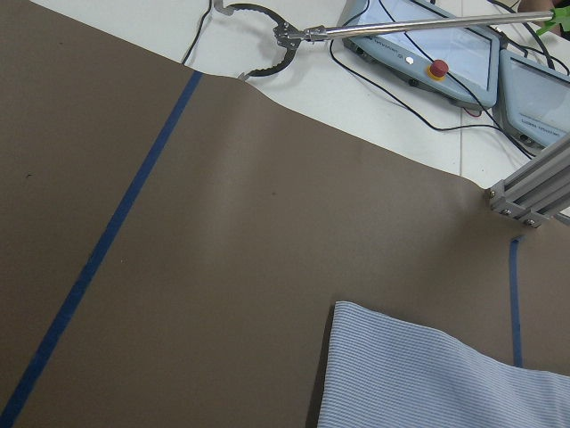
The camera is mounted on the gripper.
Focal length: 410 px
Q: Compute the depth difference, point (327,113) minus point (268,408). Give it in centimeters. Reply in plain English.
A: The camera's distance to point (327,113) is greater than its distance to point (268,408) by 31.6 cm.
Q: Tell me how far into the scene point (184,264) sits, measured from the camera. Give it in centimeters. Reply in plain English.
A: Measured from the camera, point (184,264) is 34.6 cm away.
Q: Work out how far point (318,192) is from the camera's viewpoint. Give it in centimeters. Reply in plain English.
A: The range from the camera to point (318,192) is 42.3 cm.
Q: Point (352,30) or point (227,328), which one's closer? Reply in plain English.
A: From the camera's viewpoint, the closer of point (227,328) and point (352,30) is point (227,328).
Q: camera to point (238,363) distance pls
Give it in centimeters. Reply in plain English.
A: The estimated depth of point (238,363) from the camera is 32.2 cm.
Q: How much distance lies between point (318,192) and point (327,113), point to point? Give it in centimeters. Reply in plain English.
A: The distance of point (318,192) from point (327,113) is about 24.7 cm.
